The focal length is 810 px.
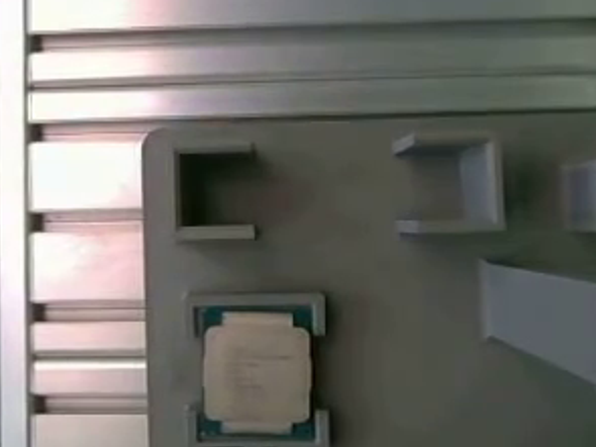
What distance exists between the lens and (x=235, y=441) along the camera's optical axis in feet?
1.09

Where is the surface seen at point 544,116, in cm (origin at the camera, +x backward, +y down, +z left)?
(-35.3, -4.6, -10.3)

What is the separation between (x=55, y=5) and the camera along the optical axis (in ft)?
1.12

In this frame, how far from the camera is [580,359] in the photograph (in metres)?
0.26

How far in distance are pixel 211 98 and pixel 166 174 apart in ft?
0.20

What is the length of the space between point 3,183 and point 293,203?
0.422 feet

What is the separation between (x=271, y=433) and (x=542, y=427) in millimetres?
113

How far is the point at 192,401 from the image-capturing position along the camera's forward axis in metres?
0.34

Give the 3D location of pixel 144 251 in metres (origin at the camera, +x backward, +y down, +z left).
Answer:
(-0.341, 0.012, 0.066)

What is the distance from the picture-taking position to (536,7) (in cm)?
35.7

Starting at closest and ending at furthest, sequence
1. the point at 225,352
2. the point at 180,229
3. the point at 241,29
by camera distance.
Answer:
the point at 180,229, the point at 225,352, the point at 241,29

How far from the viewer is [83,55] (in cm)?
34.5

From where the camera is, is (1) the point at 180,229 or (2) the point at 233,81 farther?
(2) the point at 233,81

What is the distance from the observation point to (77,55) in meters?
0.34

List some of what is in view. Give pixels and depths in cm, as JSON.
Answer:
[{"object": "grey holder", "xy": [399, 322], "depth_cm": 34.9}]

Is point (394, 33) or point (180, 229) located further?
point (394, 33)

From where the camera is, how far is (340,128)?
0.35 metres

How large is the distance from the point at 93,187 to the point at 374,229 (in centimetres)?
12.3
